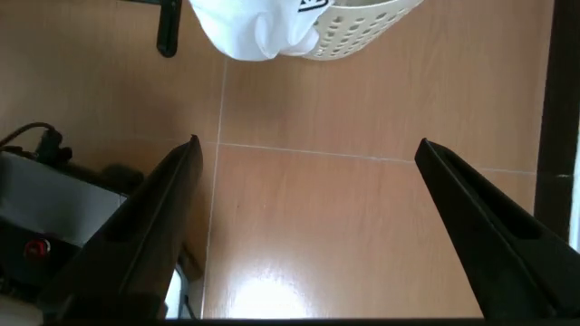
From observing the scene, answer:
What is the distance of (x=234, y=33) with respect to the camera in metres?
0.445

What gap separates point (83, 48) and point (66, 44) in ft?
0.141

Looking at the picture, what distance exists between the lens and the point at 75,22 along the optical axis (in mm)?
705

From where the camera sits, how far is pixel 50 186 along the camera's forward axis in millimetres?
487

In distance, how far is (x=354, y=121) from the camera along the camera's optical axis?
2.399 ft

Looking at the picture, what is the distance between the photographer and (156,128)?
0.715 m

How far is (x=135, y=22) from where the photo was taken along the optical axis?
2.328 ft

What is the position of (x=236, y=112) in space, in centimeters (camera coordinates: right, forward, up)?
(-12.9, 72.1, 12.8)

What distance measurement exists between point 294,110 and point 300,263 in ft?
1.255

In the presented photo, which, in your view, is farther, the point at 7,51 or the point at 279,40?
the point at 7,51

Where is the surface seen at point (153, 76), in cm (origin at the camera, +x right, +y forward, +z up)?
(-33.3, 71.3, 21.8)

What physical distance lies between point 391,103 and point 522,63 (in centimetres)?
36.9

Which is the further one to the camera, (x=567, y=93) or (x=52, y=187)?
(x=567, y=93)

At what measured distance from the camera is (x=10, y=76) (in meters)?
0.700

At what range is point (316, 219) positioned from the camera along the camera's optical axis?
72.9 cm

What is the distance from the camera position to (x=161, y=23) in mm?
688

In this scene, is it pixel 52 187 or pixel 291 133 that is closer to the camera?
pixel 52 187

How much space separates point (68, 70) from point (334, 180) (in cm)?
71.4

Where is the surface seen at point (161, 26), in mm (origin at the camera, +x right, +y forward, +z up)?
(-302, 688, 330)

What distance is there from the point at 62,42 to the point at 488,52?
42.48 inches

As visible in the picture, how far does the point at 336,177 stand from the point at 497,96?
0.473 m
